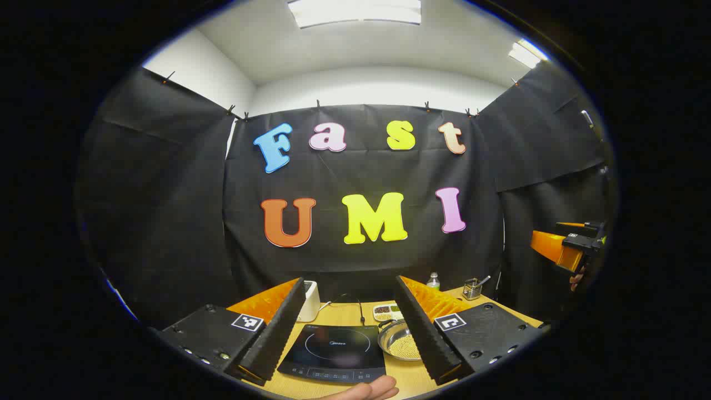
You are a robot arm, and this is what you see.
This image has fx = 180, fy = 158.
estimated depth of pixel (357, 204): 0.935 meters
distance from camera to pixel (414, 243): 0.891 meters
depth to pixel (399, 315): 0.573 meters
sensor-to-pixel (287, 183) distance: 0.940 meters
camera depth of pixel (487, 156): 0.890 meters
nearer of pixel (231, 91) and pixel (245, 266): pixel (245, 266)
